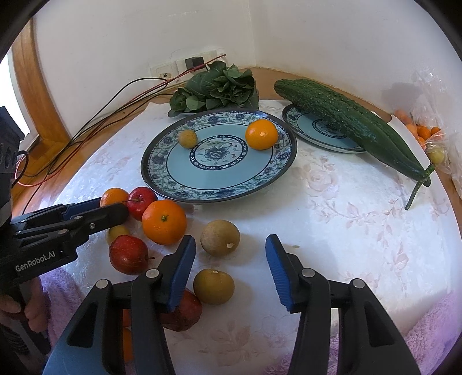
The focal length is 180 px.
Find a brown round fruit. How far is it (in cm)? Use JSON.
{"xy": [220, 237], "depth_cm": 11.3}
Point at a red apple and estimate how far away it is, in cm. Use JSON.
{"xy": [141, 197], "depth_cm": 13.6}
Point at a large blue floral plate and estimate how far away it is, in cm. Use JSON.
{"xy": [222, 168], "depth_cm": 17.9}
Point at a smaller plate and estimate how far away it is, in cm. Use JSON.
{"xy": [311, 128], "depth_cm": 21.8}
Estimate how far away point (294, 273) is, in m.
0.074
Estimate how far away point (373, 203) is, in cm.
13.4
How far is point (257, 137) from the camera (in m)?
0.176
